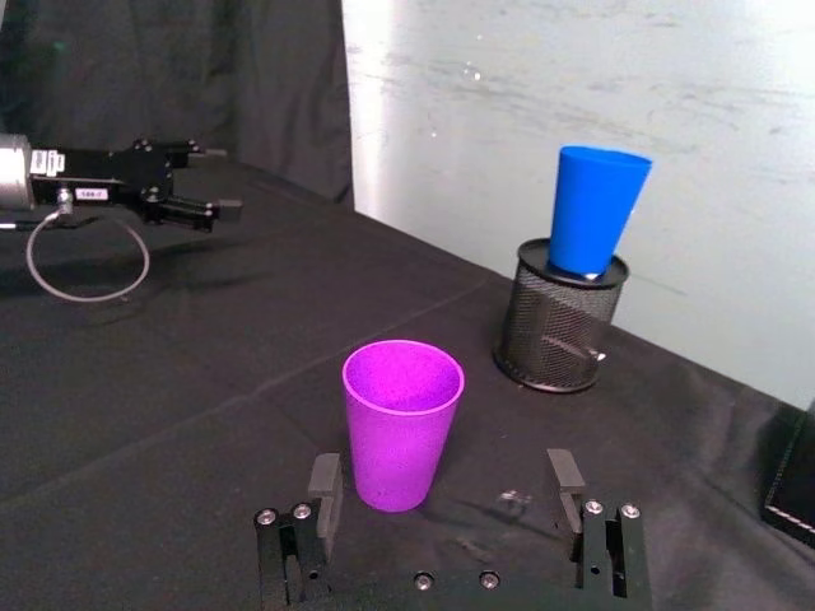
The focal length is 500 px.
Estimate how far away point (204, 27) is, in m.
0.80
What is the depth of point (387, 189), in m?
1.09
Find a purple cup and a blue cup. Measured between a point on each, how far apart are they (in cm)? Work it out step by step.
Purple cup: pixel (403, 382), depth ≈ 30.2 cm
Blue cup: pixel (601, 181), depth ≈ 32.6 cm
Gap across the image ≈ 18.2 cm
Depth gap = 32.6 − 30.2 = 2.4 cm
Total distance = √(gap across the image² + depth gap²) = √(18.2² + 2.4²) = 18.4 cm
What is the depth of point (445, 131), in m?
0.93
